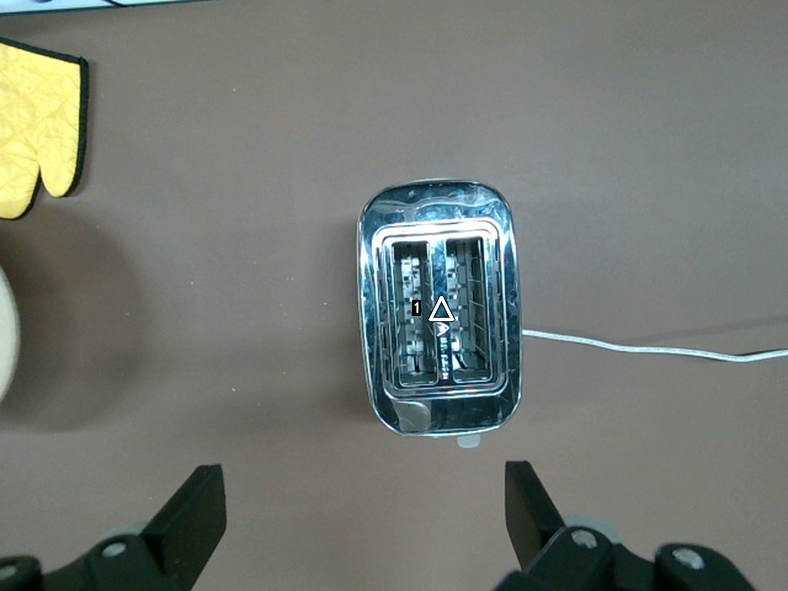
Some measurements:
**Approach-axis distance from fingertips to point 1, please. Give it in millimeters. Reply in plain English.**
Point 1 lies ahead of the gripper tips, along the gripper axis, by 297 millimeters.

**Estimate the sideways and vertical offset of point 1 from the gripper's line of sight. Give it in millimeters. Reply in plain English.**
The gripper is lined up with point 1 once it moves 56 millimeters to the right and 15 millimeters up.

